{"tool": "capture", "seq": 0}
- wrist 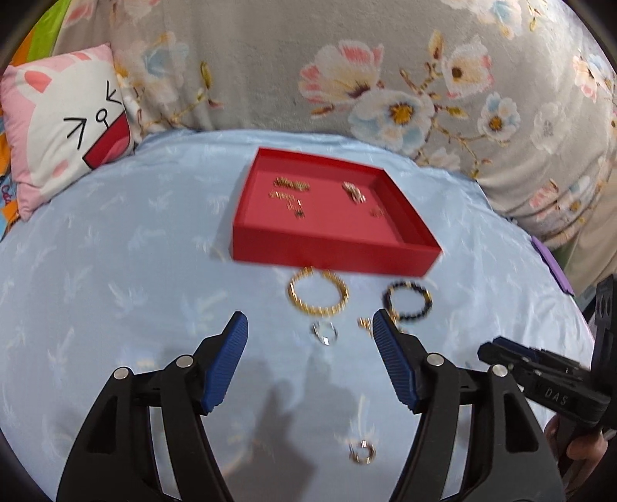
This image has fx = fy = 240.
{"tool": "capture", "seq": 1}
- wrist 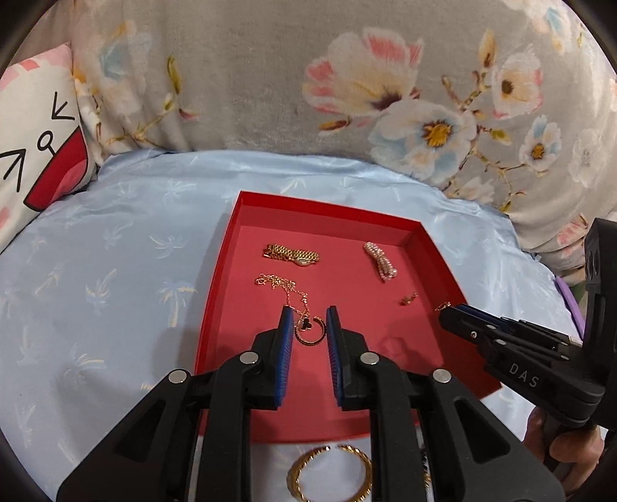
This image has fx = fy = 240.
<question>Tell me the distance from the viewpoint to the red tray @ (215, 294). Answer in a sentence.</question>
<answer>The estimated depth of the red tray @ (215, 294) from the camera is 16.6 centimetres.</answer>
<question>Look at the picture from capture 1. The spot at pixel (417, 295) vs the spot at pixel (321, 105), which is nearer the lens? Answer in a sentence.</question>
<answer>Depth-wise, of the spot at pixel (417, 295) and the spot at pixel (321, 105), the nearer is the spot at pixel (417, 295).</answer>
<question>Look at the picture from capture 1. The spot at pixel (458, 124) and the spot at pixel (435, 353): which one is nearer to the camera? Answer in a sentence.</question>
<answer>Of the two, the spot at pixel (458, 124) and the spot at pixel (435, 353), the one nearest the camera is the spot at pixel (435, 353).</answer>
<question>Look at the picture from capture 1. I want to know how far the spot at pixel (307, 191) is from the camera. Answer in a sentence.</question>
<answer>The estimated depth of the spot at pixel (307, 191) from the camera is 34.2 centimetres.</answer>
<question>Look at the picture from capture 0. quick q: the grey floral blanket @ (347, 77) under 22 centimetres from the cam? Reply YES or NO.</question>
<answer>NO</answer>
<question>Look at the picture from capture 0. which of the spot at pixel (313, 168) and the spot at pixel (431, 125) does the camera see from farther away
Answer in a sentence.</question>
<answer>Comparing the spot at pixel (431, 125) and the spot at pixel (313, 168), the more distant object is the spot at pixel (431, 125).</answer>
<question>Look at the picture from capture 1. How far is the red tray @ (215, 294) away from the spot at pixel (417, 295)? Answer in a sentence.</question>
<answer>The red tray @ (215, 294) and the spot at pixel (417, 295) sit about 22.8 centimetres from each other.</answer>
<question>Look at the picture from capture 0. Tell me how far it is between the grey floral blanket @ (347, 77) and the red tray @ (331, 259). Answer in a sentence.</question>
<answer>As the crow flies, the grey floral blanket @ (347, 77) to the red tray @ (331, 259) is 44.0 centimetres.</answer>
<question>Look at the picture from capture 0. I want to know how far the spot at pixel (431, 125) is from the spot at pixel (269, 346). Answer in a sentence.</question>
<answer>The segment joining the spot at pixel (431, 125) and the spot at pixel (269, 346) has a length of 63.4 centimetres.</answer>
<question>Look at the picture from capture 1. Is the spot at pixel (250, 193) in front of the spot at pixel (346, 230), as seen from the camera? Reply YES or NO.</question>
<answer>YES</answer>
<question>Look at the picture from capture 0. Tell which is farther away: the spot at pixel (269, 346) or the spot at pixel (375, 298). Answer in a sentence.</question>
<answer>Between the spot at pixel (375, 298) and the spot at pixel (269, 346), the one that lies farther from the camera is the spot at pixel (375, 298).</answer>
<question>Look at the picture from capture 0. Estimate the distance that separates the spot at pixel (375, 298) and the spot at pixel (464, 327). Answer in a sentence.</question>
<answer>The spot at pixel (464, 327) lies at a distance from the spot at pixel (375, 298) of about 12.6 centimetres.</answer>
